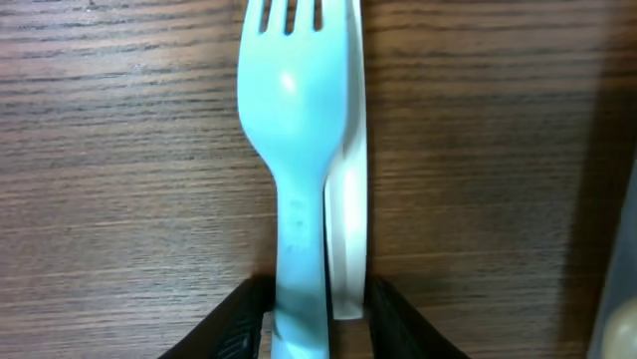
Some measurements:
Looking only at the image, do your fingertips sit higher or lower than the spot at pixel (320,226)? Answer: lower
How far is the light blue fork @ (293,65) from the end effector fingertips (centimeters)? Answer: 6.4 cm
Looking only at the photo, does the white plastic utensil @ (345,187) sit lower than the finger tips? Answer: no
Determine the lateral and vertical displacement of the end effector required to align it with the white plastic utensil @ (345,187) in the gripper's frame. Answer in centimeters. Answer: 0.8 cm to the right, then 3.3 cm up
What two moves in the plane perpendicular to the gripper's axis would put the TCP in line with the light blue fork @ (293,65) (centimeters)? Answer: 0.5 cm to the left, then 6.3 cm up
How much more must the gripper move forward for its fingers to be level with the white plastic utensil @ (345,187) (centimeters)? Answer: 0.5 cm
